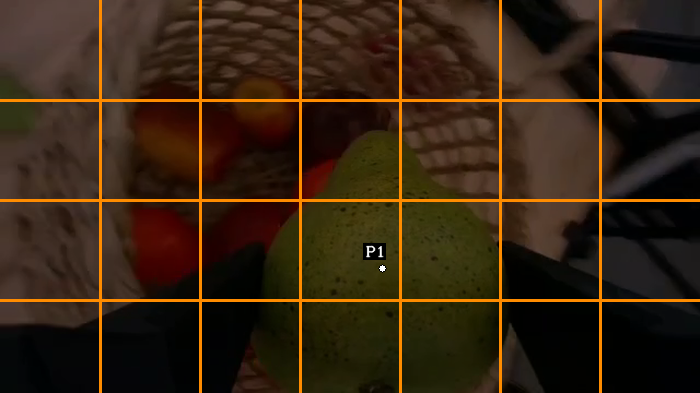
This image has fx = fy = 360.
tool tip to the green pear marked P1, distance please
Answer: That's about 1.2 inches.
